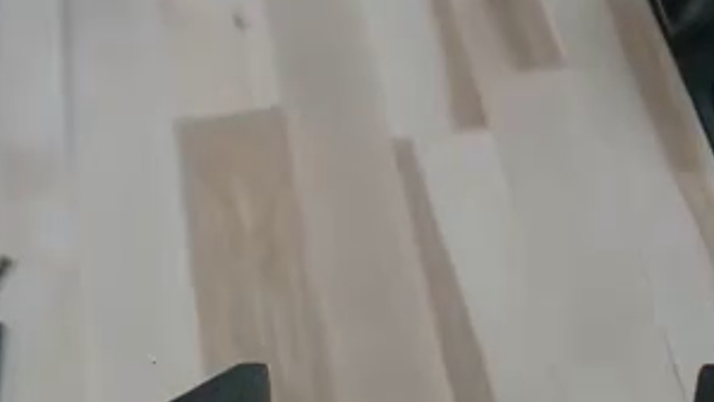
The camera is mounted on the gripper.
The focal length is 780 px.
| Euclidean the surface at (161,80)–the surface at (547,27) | 18.0 cm. |
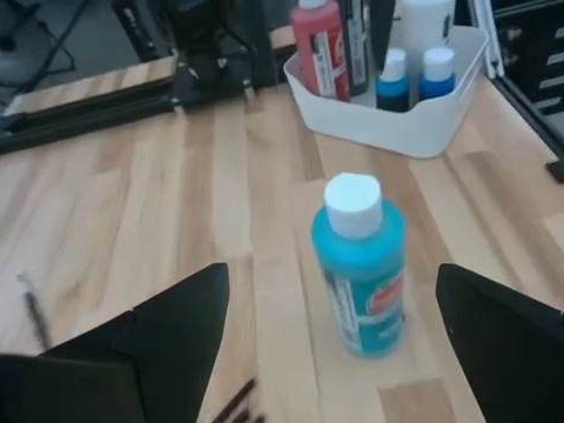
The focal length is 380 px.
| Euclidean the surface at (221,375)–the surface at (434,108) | 30.1 cm. |
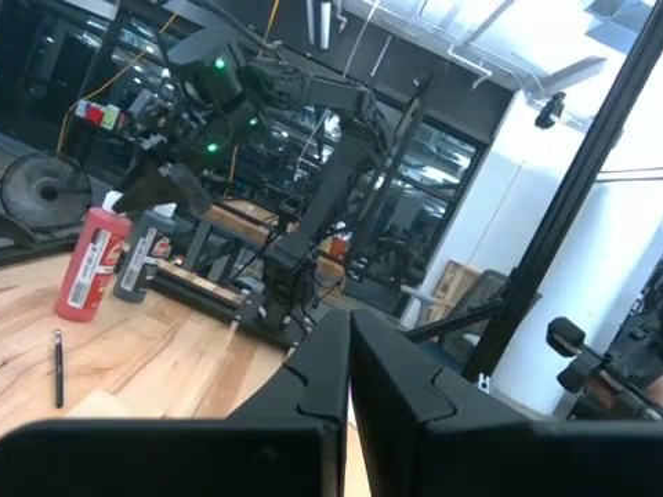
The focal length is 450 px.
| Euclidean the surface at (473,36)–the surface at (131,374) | 418.6 cm. |
